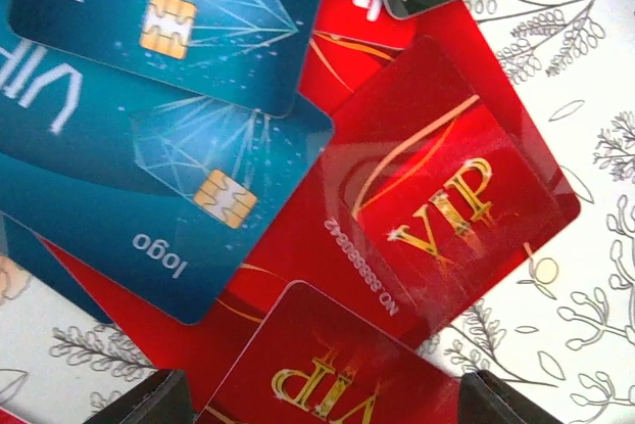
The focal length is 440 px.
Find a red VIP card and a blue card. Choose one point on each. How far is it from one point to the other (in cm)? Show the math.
Red VIP card: at (333, 409), depth ≈ 10.4 cm
Blue card: at (215, 42), depth ≈ 8.7 cm
Difference in the image plane ≈ 8.3 cm
Depth difference = 10.4 − 8.7 = 1.7 cm
Distance = √(difference in the image plane² + depth difference²) = √(8.3² + 1.7²) = 8.5 cm
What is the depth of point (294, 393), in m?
0.102
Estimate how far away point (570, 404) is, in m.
0.118
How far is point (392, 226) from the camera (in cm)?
10.1
